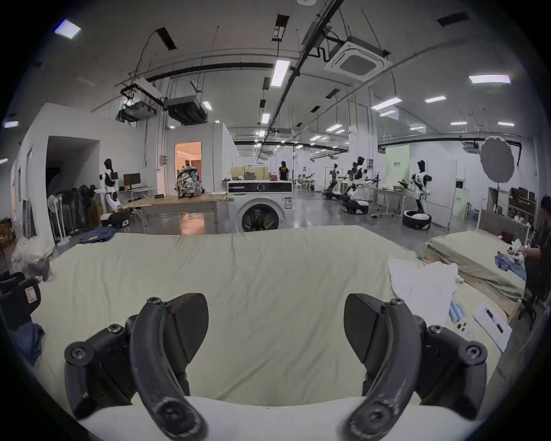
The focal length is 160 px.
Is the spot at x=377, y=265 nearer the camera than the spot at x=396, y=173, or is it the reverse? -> The spot at x=377, y=265
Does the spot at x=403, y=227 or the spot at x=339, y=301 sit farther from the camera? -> The spot at x=403, y=227
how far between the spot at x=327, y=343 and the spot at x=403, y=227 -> 3.8 m
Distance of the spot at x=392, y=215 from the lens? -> 3.9 m
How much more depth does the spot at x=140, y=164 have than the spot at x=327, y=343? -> 4.1 m
